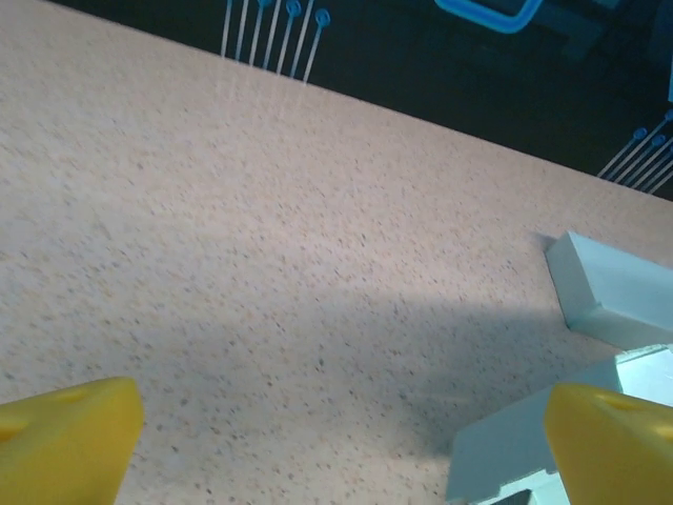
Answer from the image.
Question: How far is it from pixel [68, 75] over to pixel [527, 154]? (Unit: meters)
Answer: 0.615

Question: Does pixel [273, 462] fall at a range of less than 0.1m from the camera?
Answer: no

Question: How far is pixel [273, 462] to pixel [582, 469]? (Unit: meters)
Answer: 0.200

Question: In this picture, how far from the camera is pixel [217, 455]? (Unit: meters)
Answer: 0.234

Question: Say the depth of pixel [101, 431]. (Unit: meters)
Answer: 0.081

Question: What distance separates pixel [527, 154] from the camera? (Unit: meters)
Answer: 0.639

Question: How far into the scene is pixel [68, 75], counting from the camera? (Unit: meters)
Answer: 0.409

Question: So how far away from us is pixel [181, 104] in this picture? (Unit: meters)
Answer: 0.436

